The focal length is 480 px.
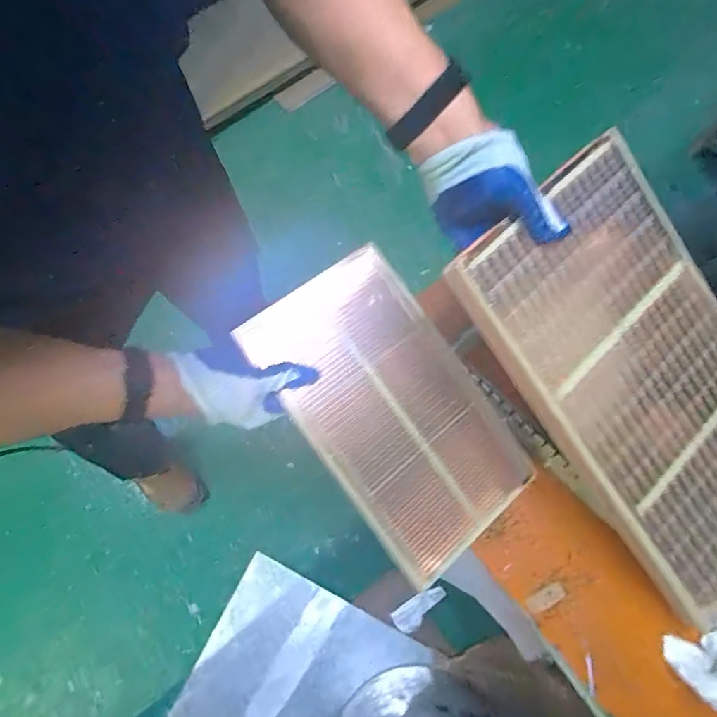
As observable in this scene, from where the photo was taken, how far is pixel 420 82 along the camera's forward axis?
38.9 centimetres

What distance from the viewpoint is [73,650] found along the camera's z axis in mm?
1122

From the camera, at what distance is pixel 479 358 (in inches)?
24.63

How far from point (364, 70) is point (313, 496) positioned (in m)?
1.02

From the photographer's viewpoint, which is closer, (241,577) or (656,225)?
(656,225)

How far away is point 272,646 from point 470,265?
3.380ft

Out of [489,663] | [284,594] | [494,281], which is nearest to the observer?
[494,281]

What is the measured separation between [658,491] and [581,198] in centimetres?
31.7

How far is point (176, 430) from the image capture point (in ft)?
3.94

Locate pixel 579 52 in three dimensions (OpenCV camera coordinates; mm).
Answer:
(835, -1156, 1800)

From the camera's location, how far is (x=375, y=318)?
573 mm

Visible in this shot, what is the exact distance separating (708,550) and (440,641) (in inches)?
28.59

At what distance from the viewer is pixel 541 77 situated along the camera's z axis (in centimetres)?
187.6

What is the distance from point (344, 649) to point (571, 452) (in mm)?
855

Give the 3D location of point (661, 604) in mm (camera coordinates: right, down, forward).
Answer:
(359, 291, 571)

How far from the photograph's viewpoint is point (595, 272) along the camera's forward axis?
494mm

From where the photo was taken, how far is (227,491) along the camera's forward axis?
1.20 m

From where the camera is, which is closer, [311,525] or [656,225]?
[656,225]

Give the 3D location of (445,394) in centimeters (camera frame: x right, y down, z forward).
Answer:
(10.4, 4.3, 57.4)

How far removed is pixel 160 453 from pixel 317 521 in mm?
408

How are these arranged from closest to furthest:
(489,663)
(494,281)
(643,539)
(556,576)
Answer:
(494,281) < (643,539) < (556,576) < (489,663)

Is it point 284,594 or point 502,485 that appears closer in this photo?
point 502,485

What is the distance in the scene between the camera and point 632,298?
1.670 ft
